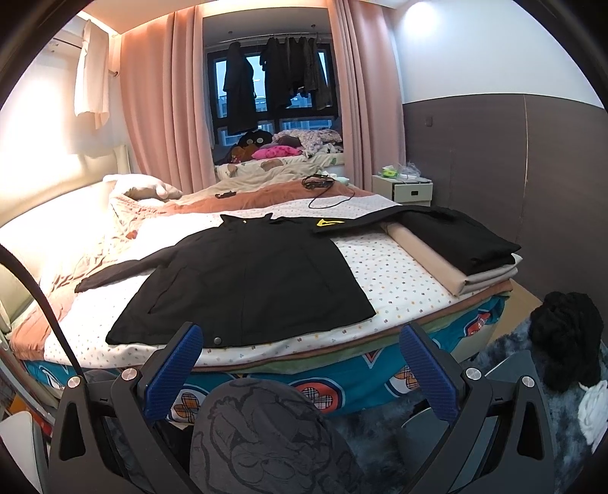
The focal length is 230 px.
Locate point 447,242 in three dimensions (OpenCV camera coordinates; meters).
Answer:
(0.351, -0.031, 0.497)

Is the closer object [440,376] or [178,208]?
[440,376]

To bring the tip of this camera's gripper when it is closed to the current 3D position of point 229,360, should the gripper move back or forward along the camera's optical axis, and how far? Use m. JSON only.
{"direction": "forward", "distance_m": 0.246}

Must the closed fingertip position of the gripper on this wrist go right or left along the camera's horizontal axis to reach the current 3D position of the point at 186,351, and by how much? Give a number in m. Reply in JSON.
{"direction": "left", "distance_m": 0.054}

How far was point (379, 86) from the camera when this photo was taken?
1637mm

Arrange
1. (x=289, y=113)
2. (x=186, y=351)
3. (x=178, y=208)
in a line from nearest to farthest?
(x=186, y=351) < (x=178, y=208) < (x=289, y=113)

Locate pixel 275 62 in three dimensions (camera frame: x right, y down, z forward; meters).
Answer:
(-0.249, -1.899, 1.769)

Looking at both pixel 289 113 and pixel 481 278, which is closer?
pixel 481 278

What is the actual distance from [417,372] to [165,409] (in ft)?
0.364

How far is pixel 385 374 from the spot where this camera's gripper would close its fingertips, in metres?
0.451

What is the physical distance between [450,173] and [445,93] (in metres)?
0.645

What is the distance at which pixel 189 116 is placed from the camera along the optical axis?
5.079 feet

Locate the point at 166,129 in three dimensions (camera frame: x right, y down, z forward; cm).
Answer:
(-111.1, -104.3, 154.7)

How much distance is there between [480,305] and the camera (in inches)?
18.75

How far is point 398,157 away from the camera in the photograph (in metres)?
1.931

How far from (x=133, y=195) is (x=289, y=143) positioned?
1.411 m

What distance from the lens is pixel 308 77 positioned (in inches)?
72.32

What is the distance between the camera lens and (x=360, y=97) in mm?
1645

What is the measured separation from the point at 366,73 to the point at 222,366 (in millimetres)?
2238

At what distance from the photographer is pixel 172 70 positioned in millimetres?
1297

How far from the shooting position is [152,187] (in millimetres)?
1244

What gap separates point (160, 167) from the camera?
1.710 m

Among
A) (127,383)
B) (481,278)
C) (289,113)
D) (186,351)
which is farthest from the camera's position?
(289,113)

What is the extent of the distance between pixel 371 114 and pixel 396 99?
1.101ft

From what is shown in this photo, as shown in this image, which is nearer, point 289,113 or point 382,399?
point 382,399

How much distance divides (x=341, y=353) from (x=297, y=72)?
7.922ft

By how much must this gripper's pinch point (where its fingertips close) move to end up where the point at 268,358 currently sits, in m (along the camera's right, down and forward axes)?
(-0.059, 0.144, 0.259)
